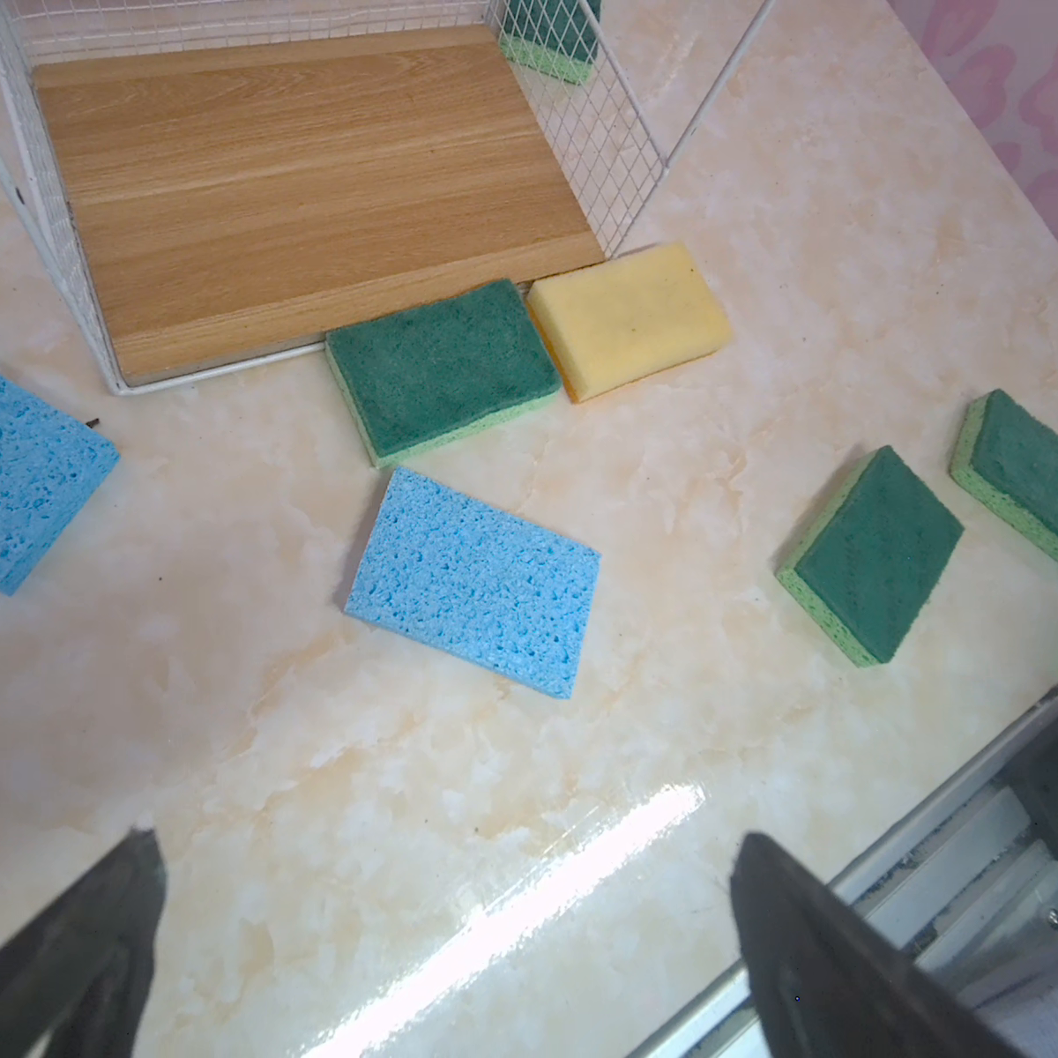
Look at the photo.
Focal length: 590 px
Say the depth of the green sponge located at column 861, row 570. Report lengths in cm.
34.2 centimeters
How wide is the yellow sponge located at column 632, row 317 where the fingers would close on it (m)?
0.071 meters
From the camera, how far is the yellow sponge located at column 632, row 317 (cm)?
35.7 centimeters
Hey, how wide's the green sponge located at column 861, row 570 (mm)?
77 millimeters
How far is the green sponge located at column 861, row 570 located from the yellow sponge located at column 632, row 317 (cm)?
19.2 centimeters
